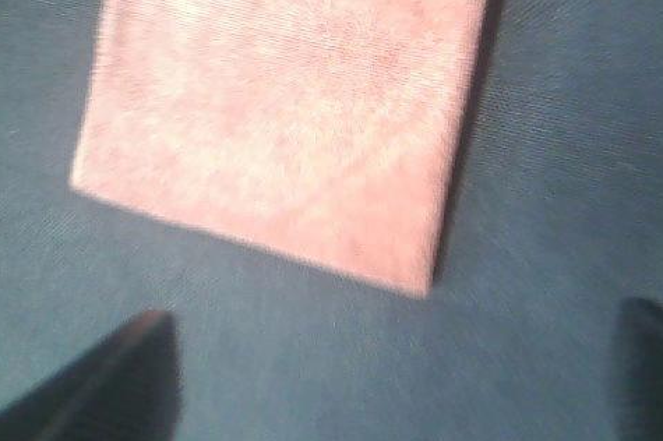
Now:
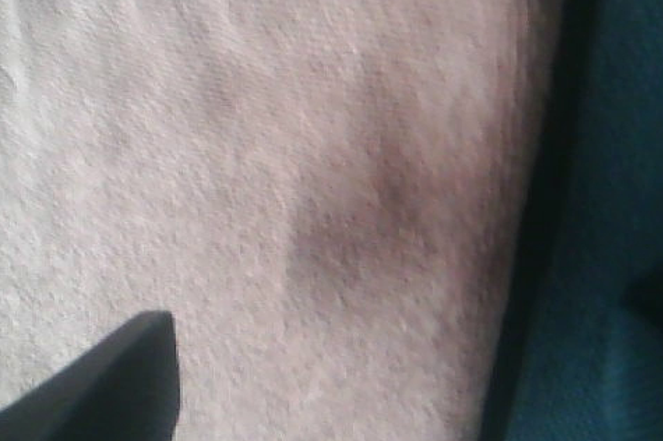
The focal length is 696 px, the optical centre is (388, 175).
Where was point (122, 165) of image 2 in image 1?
[256, 18]
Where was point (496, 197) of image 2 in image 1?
[474, 10]
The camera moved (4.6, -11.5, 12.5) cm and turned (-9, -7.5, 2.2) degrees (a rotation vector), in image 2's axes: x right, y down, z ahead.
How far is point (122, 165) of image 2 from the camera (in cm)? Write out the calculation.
Match in image 1: (256, 18)
Lens distortion: small
Without the rotation = (256, 18) rotated by (9, 7.5, -2.2) degrees = (336, -95)
Shift in y = -95 - 165 = -260 px
Pixels from centre = -95 - 175 = -270 px
Depth = (focal length * move down - pixels from centre * move ahead) / shift = (696 * (-11.5) - (-270) * 12.5) / (-260) = (-8004 - (-3375)) / (-260) = -4629 / (-260) = 17.8 cm
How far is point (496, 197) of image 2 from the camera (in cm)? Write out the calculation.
Match in image 1: (474, 10)
Lens distortion: small
Without the rotation = (474, 10) rotated by (9, 7.5, -2.2) degrees = (567, -122)
Shift in y = -122 - 197 = -319 px
Pixels from centre = -122 - 175 = -297 px
Depth = (focal length * move down - pixels from centre * move ahead) / shift = (696 * (-11.5) - (-297) * 12.5) / (-319) = (-8004 - (-3712.5)) / (-319) = -4291.5 / (-319) = 13.5 cm
